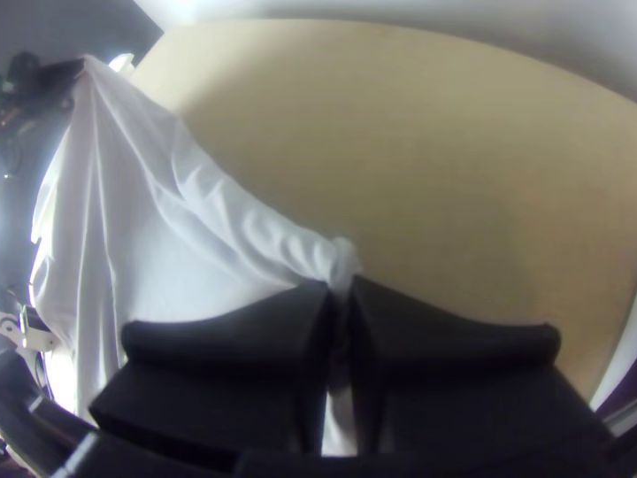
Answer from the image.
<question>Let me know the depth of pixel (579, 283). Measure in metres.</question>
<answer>about 0.130m</answer>
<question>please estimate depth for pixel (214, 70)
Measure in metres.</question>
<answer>about 0.347m</answer>
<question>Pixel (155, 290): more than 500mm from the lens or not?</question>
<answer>no</answer>
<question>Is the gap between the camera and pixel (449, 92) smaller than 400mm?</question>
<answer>yes</answer>
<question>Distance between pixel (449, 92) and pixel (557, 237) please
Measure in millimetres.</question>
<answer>about 135mm</answer>
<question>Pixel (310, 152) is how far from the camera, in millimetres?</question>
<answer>about 236mm</answer>
